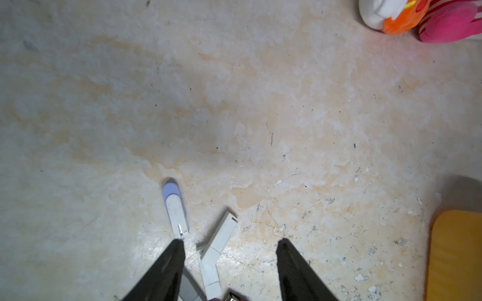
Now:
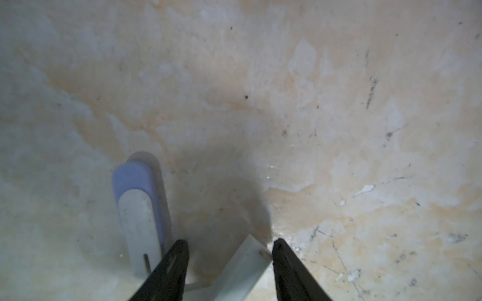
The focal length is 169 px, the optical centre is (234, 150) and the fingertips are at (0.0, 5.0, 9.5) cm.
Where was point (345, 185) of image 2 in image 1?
[268, 181]
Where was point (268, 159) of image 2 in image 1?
[230, 174]
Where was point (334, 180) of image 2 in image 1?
[263, 179]
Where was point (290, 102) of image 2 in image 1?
[237, 148]
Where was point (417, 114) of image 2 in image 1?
[294, 145]
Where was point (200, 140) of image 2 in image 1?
[198, 169]
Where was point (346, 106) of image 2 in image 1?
[262, 146]
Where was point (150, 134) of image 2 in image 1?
[176, 169]
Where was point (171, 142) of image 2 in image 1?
[185, 172]
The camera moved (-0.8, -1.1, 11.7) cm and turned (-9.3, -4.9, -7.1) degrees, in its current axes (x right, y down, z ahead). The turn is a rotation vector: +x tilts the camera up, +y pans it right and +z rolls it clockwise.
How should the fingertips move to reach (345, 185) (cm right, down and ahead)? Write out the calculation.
Same point in image 1: (268, 181)
Lens distortion: small
Without the rotation = (268, 181) rotated by (9.3, 4.9, 7.1) degrees = (280, 158)
Disparity in x = 280 - 345 = -65 px
Pixels from centre = 280 - 234 = 46 px
Depth = (focal length * move right - pixels from centre * move ahead) / disparity = (169 * (-0.8) - 46 * 11.7) / (-65) = (-135.2 - 538.2) / (-65) = -673.4 / (-65) = 10.4 cm
Right of the camera: about 6.8 cm
Down from the camera: about 2.0 cm
From the fingertips = (right, down, depth) - fingertips = (6.8, 2.0, 10.4) - (0.0, 5.0, 9.5) = (6.8, -3.0, 0.9) cm
Between the fingers? no
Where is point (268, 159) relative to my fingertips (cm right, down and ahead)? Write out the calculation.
Same point in image 1: (230, 174)
Lens distortion: small
Without the rotation = (230, 174) rotated by (9.3, 4.9, 7.1) degrees = (243, 147)
Disparity in x = 243 - 268 = -25 px
Pixels from centre = 243 - 234 = 9 px
Depth = (focal length * move right - pixels from centre * move ahead) / disparity = (169 * (-0.8) - 9 * 11.7) / (-25) = (-135.2 - 105.3) / (-25) = -240.5 / (-25) = 9.6 cm
Right of the camera = (x - centre x) * depth / focal length = (268 - 234) * 9.6 / 169 = 1.9 cm
Down from the camera = (y - centre y) * depth / focal length = (159 - 150) * 9.6 / 169 = 0.5 cm
From the fingertips = (right, down, depth) - fingertips = (1.9, 0.5, 9.6) - (0.0, 5.0, 9.5) = (1.9, -4.5, 0.1) cm
Between the fingers? no
